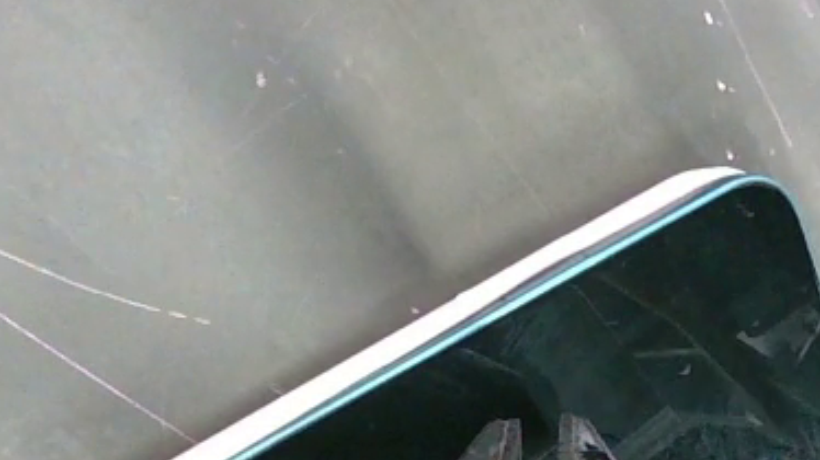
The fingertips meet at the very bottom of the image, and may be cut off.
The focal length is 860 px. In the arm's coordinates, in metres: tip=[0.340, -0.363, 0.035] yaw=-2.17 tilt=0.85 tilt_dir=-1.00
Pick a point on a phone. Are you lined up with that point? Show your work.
Phone: at (672, 323)
Spot straight below the gripper: (521, 432)
Gap right in the image ≈ 0.029 m
Gap up in the image ≈ 0.018 m
Image right, in the arm's axes = (cos(yaw), sin(yaw)) = (cos(-2.17), sin(-2.17)) = (-0.564, -0.826)
Image up, in the arm's axes = (-sin(yaw), cos(yaw)) = (0.826, -0.564)
Move = gap right * image right + gap up * image up = 0.029 * (-0.564, -0.826) + 0.018 * (0.826, -0.564) = (-0.001, -0.034) m
Target = tip + move = (0.340, -0.363) + (-0.001, -0.034) = (0.339, -0.397) m
Distance to move = sqrt((-0.001)^2 + (-0.034)^2) = 0.034 m
Lined up (within 0.02 m)? 0.034 >= 0.02, so no
